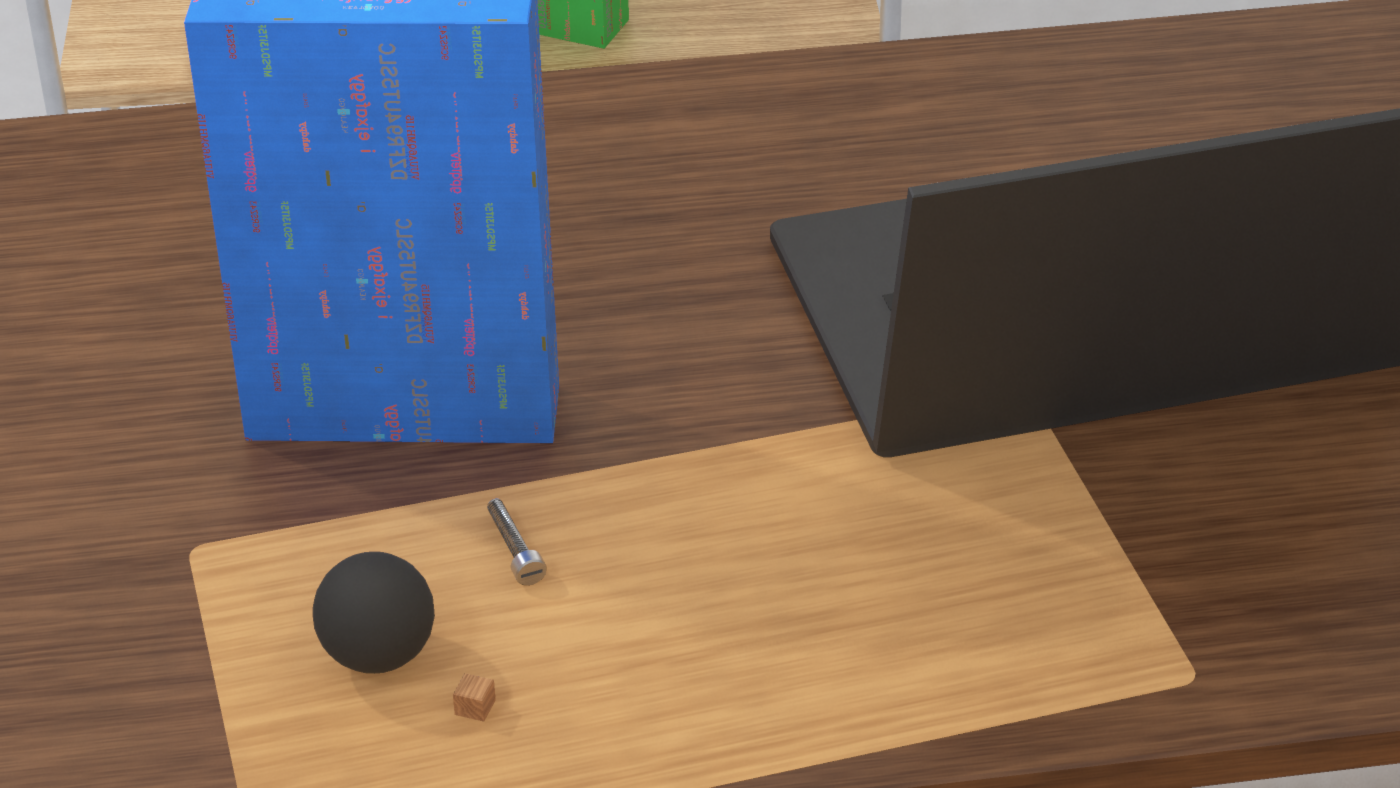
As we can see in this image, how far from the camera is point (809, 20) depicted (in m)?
2.81

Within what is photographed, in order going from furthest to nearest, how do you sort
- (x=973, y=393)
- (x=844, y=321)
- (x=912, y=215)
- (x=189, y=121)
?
(x=189, y=121) > (x=844, y=321) > (x=973, y=393) > (x=912, y=215)

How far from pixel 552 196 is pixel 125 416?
0.34m

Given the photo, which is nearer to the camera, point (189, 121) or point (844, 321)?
point (844, 321)

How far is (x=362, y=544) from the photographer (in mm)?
1666

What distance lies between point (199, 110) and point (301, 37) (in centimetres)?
7.8

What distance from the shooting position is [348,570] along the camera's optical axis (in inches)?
61.08

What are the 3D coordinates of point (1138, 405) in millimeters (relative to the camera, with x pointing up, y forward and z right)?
(-7, 1743, 267)

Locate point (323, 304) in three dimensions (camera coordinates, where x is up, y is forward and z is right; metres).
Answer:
(0.052, 1.675, -0.220)

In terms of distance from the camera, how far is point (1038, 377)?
169.5cm

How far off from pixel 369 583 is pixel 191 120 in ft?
1.94

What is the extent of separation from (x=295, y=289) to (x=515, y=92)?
193mm

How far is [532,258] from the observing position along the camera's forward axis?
1.65 meters

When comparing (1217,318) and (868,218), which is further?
(868,218)

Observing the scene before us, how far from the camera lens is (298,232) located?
1643mm

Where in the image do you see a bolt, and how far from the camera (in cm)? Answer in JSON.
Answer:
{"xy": [524, 558], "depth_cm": 162.6}

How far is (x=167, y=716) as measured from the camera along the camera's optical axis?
5.113 feet

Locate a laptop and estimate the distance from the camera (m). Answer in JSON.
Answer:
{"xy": [1108, 283], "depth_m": 1.643}

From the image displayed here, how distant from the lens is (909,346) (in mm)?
1641
